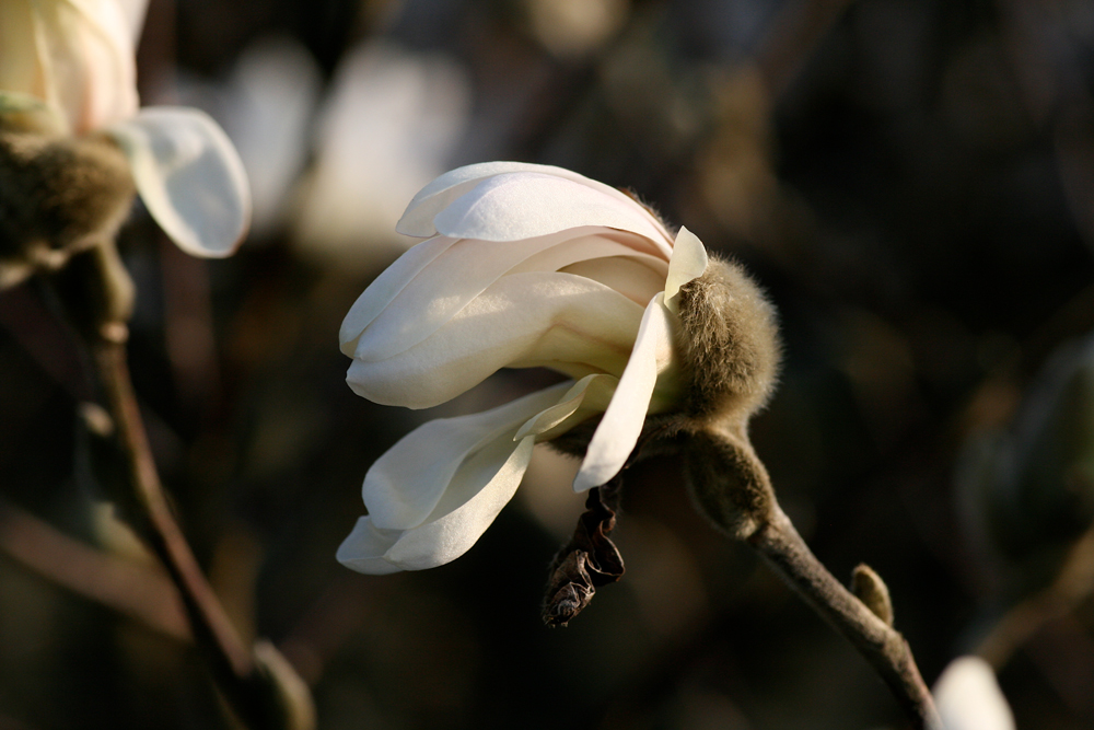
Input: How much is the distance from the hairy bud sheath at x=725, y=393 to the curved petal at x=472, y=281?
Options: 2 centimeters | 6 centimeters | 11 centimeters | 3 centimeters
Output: 3 centimeters
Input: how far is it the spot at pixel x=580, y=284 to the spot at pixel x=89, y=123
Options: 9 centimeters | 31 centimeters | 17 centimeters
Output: 9 centimeters
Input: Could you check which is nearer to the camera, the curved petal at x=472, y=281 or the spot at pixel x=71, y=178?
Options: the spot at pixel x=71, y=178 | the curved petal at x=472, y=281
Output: the curved petal at x=472, y=281
